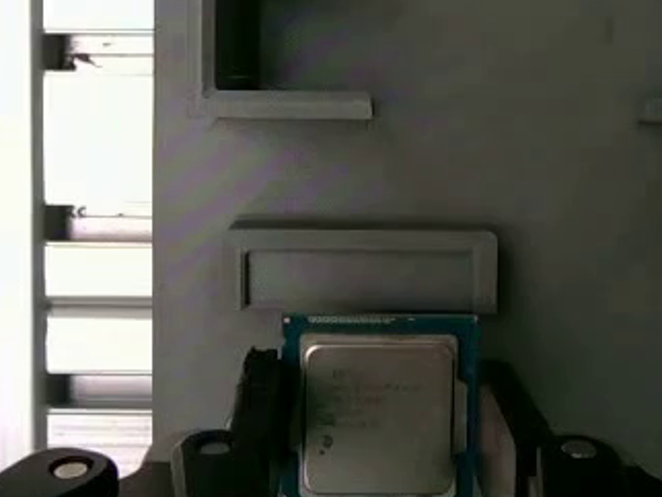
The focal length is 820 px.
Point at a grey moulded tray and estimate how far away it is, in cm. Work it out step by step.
Location: (292, 270)
Opposite edges: (227, 268), (496, 272)
Size in the image = √((496 - 227)² + (272 - 268)²) = 269 px
True size ≈ 5.7 cm
Distance from the camera = focal length × true size / size in the image = 820 × 5.7 / 269 = 17.4 cm
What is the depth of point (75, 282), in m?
0.192
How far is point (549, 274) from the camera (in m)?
0.185
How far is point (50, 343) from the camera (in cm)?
19.2
